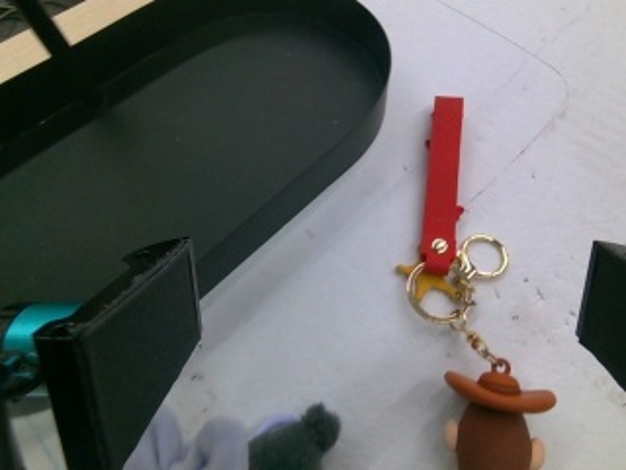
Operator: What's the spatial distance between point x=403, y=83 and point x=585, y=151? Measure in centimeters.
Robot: 11.4 cm.
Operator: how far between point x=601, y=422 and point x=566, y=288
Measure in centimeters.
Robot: 5.9 cm.
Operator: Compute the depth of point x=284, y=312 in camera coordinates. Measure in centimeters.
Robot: 20.0 cm.
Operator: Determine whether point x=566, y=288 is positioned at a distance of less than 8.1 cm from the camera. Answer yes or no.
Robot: No.
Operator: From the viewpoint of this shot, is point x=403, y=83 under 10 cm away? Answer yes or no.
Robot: No.
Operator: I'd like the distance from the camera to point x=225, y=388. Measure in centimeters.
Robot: 18.7 cm.
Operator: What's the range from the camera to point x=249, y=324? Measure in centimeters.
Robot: 19.9 cm.
